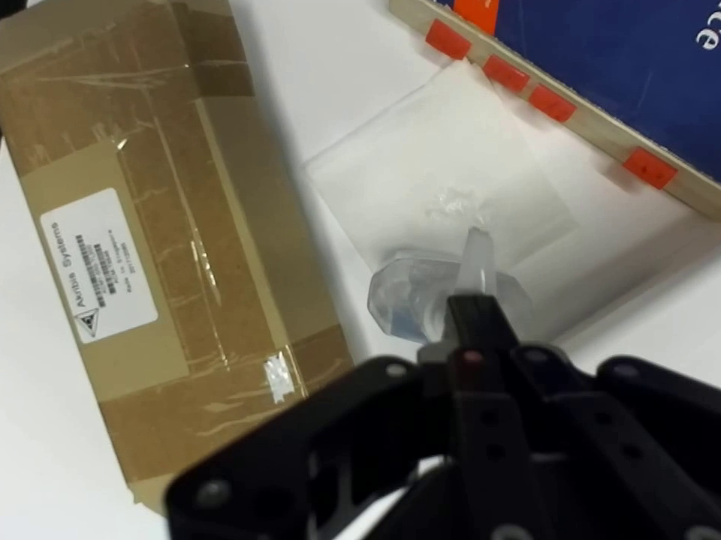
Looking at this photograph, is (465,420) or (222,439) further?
(222,439)

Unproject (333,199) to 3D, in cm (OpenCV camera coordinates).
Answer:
(-1.7, -4.4, 34.8)

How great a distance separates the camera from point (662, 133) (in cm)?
29.3

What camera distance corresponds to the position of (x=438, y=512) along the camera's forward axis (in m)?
0.084

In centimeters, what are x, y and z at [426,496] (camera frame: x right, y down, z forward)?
(1.0, 3.6, 8.8)

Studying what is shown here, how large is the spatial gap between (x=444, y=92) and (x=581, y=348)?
0.186 m

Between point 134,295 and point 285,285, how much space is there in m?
0.082

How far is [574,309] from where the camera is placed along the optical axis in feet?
1.129

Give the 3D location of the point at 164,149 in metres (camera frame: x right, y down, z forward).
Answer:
(-0.103, -0.063, 0.290)

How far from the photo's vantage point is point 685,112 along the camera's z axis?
0.293 meters

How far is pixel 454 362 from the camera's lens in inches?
4.92

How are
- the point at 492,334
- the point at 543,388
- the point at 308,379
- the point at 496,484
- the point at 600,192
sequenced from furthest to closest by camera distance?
the point at 600,192 → the point at 308,379 → the point at 492,334 → the point at 543,388 → the point at 496,484

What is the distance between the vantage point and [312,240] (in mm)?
350

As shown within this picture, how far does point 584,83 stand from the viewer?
29.6 centimetres

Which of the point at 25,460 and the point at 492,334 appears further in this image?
the point at 25,460

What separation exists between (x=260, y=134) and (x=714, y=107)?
0.246 metres

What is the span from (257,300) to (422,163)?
0.443ft

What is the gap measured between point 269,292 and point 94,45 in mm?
160

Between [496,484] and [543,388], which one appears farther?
[543,388]

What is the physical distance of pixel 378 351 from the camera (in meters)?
0.354

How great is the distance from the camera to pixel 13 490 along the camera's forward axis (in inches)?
14.18

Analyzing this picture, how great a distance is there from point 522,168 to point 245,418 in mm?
221

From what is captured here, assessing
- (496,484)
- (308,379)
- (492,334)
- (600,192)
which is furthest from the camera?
(600,192)
